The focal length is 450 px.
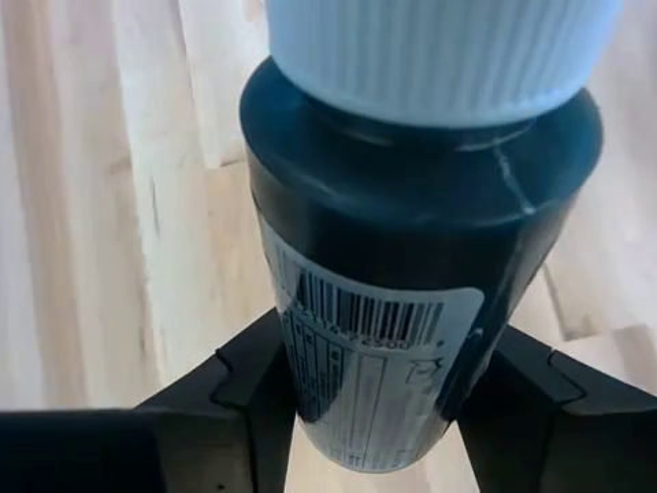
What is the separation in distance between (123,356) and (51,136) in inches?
5.92

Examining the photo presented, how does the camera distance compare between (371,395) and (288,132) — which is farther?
(371,395)

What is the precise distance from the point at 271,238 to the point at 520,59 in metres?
0.032

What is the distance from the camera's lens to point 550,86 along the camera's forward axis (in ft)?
0.127

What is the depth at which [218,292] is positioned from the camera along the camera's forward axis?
0.258 meters

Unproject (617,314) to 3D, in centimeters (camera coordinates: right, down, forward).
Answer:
(15.3, 3.6, 23.0)

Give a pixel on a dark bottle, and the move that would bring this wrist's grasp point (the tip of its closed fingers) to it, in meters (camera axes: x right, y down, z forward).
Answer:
(415, 260), offset (-0.004, -0.016, -0.064)

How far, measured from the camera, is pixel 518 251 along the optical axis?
4.5cm

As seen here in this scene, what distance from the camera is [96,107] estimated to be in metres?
0.288

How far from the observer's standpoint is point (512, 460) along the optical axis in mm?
70

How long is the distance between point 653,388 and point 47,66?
16.12 inches

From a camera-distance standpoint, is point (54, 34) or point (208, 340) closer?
point (208, 340)

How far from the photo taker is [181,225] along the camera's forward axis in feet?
0.876

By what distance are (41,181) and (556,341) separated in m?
0.319

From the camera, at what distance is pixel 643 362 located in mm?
225

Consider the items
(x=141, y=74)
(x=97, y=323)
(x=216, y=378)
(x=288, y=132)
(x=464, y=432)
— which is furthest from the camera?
(x=141, y=74)

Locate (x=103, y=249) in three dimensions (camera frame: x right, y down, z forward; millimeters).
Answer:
(-135, 2, 270)

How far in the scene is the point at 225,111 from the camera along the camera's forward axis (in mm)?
277
